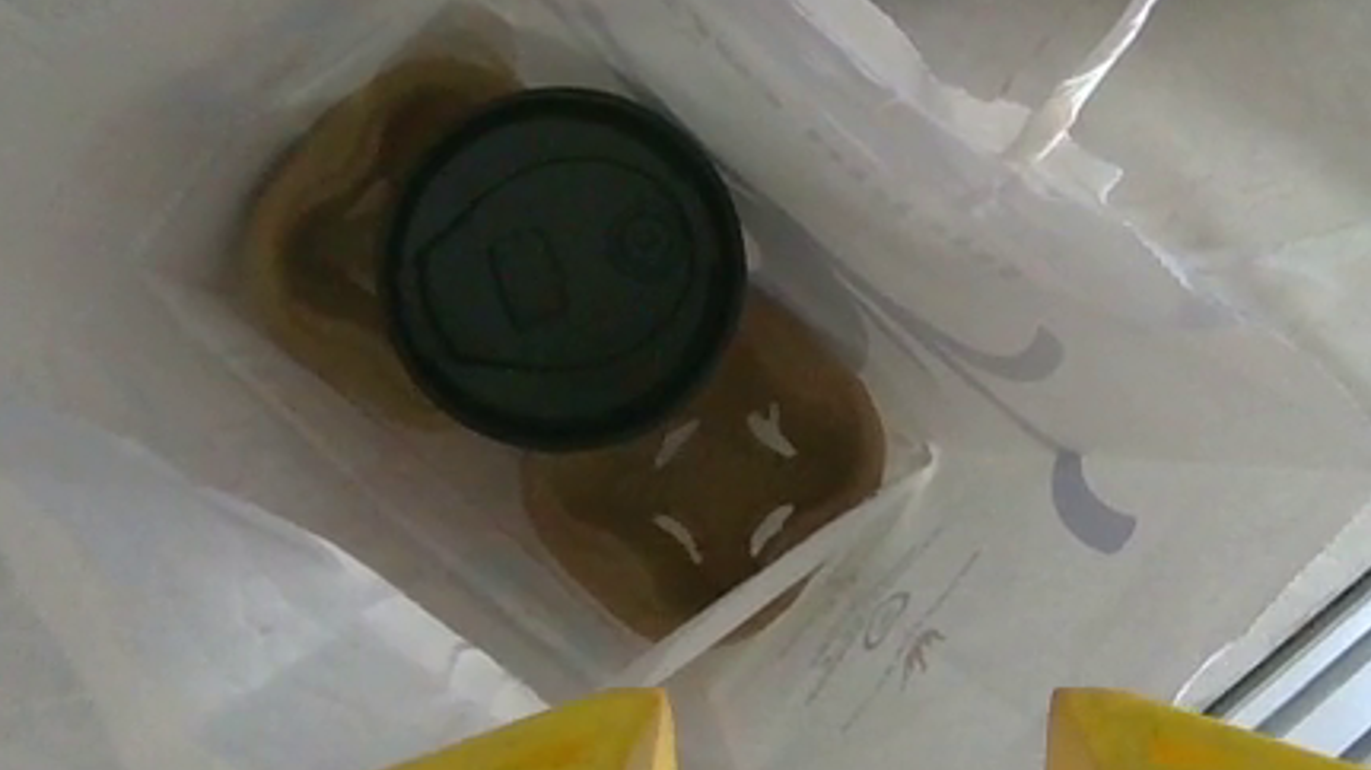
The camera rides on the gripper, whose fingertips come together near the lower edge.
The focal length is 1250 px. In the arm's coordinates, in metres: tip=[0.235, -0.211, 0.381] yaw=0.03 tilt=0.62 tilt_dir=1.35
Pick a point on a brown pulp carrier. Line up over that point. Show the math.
Brown pulp carrier: pixel (720, 488)
Going straight down, the gripper lands at: (678, 530)
Gap right in the image ≈ 0.014 m
Gap up in the image ≈ 0.015 m
Image right, in the arm's axes = (cos(yaw), sin(yaw)) = (cos(0.03), sin(0.03)) = (1.000, 0.030)
Image up, in the arm's axes = (-sin(yaw), cos(yaw)) = (-0.030, 1.000)
Move = gap right × image right + gap up × image up = 0.014 × (1.000, 0.030) + 0.015 × (-0.030, 1.000) = (0.014, 0.015) m
Target = tip + move = (0.235, -0.211) + (0.014, 0.015) = (0.249, -0.196) m
Length of the move = √(0.014² + 0.015²) = 0.021 m
Lined up already (within 0.02 m)? 0.021 ≥ 0.02, so no
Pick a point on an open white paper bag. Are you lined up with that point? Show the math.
Open white paper bag: pixel (1124, 440)
Going straight down, the gripper lands at: (678, 530)
Gap right in the image ≈ 0.085 m
Gap up in the image ≈ 0.026 m
Image right, in the arm's axes = (cos(yaw), sin(yaw)) = (cos(0.03), sin(0.03)) = (1.000, 0.030)
Image up, in the arm's axes = (-sin(yaw), cos(yaw)) = (-0.030, 1.000)
Move = gap right × image right + gap up × image up = 0.085 × (1.000, 0.030) + 0.026 × (-0.030, 1.000) = (0.084, 0.029) m
Target = tip + move = (0.235, -0.211) + (0.084, 0.029) = (0.319, -0.182) m
Length of the move = √(0.084² + 0.029²) = 0.089 m
Lined up (within 0.02 m)? 0.089 ≥ 0.02, so no
